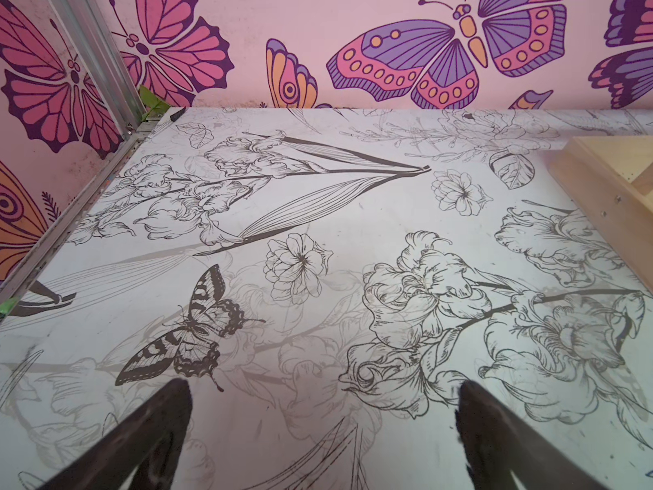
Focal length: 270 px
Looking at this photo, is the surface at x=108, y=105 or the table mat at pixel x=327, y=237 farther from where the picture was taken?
The surface at x=108, y=105
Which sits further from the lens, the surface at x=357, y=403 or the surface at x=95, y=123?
The surface at x=95, y=123
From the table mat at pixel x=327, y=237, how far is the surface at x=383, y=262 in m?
0.05m
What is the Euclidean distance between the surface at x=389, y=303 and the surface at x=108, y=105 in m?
0.45m
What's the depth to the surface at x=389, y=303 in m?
0.20m
